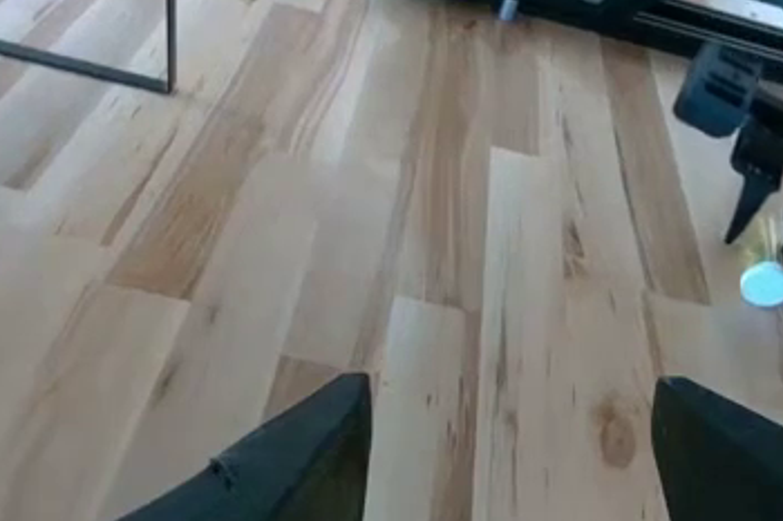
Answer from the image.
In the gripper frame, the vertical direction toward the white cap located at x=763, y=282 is down.
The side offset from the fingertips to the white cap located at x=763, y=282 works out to 16.9 centimeters to the right.
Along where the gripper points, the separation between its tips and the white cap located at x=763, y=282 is 30.6 centimeters.
